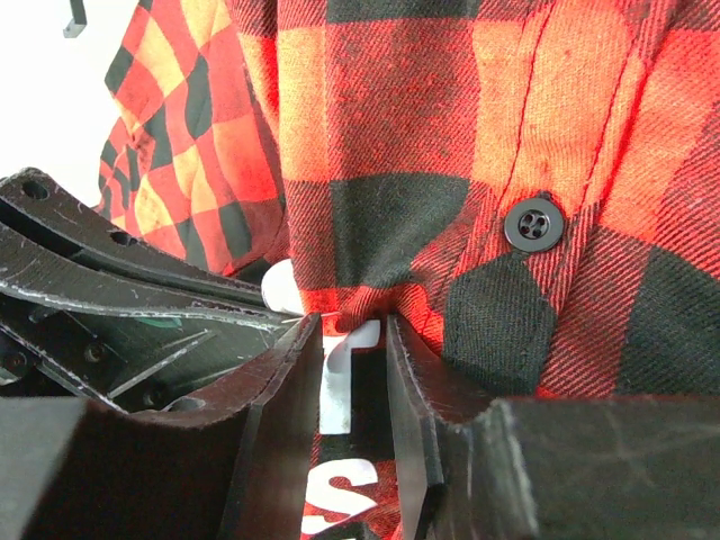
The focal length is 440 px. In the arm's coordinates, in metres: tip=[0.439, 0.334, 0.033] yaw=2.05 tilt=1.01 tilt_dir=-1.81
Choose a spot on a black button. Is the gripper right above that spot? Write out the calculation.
Black button: pixel (533, 224)
Going straight down, the gripper lands at: (354, 322)
Offset right in the picture ≈ 0.061 m
Offset up in the picture ≈ 0.042 m
Picture right, in the arm's axes = (cos(yaw), sin(yaw)) = (cos(2.05), sin(2.05)) = (-0.461, 0.887)
Picture up, in the arm's axes = (-sin(yaw), cos(yaw)) = (-0.887, -0.461)
Move = offset right × picture right + offset up × picture up = 0.061 × (-0.461, 0.887) + 0.042 × (-0.887, -0.461) = (-0.065, 0.035) m
Target = tip + move = (0.439, 0.334) + (-0.065, 0.035) = (0.374, 0.369) m
Length of the move = √((-0.065)² + 0.035²) = 0.074 m
Lined up (within 0.02 m)? 0.074 ≥ 0.02, so no
